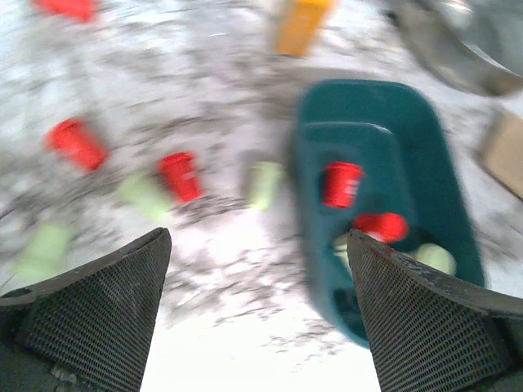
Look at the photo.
**How far is the point at <398, 303> from me, looking through this camera? Use a full sentence.**
The camera depth at the point at <398, 303> is 9.0 cm.

**Judge whether the amber bottle seen at <302, 25> lies more than 60 cm away from the camera.**
Nope

**between the steel pot seen at <457, 42> and the point at <67, 352> which is further from camera
Use a full sentence.**
Ranking the steel pot seen at <457, 42> and the point at <67, 352> by depth, the farther comes out as the steel pot seen at <457, 42>.

**More than 70 cm between the camera and the point at <166, 186>?**
Nope

**Is the point at <380, 326> in front of the point at <48, 352>, as seen from the camera?**
Nope

**I need the actual distance from the amber bottle seen at <302, 25> to the steel pot seen at <457, 42>, not the on-screen one. Use a full sentence.**
The Euclidean distance from the amber bottle seen at <302, 25> to the steel pot seen at <457, 42> measures 18.1 cm.

**What's the distance from my viewpoint to the point at <449, 269>? Use a full sentence.**
Seen from the camera, the point at <449, 269> lies at a depth of 30.9 cm.

**Depth to the point at <380, 238>, please. Use a full sentence.**
The camera's distance to the point at <380, 238> comes out to 30.9 cm.

